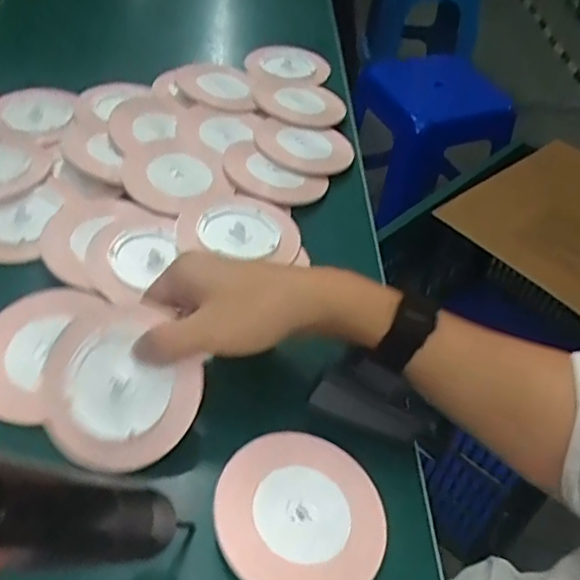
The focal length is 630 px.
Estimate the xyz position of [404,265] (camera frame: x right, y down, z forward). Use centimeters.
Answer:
(21.4, -4.7, 116.6)

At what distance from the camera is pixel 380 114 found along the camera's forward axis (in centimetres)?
131.0

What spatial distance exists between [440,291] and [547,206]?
255mm

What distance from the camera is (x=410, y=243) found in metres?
1.112

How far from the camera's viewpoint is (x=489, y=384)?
0.384m

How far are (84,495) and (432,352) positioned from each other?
0.220 m

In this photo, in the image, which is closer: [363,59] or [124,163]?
[124,163]

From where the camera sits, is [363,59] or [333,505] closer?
[333,505]

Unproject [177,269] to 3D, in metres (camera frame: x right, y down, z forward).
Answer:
(-0.072, -0.013, 0.397)

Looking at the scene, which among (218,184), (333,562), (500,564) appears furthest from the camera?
(218,184)

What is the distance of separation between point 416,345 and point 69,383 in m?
0.217

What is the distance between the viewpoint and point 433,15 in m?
2.030

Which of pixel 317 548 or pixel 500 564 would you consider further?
pixel 500 564

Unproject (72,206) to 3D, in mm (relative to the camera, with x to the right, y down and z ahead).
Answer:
(-184, -71, 531)

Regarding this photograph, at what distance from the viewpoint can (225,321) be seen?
36.8cm

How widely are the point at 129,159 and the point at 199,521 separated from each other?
1.076ft

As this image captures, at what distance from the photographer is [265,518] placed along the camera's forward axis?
0.356 metres

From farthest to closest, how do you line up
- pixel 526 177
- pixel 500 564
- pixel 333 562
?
pixel 526 177, pixel 500 564, pixel 333 562

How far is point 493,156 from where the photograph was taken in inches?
51.41

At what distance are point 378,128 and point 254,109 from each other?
81.3 cm

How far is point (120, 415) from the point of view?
0.383 metres

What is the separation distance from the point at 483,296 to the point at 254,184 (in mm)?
840

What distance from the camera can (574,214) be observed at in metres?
1.171
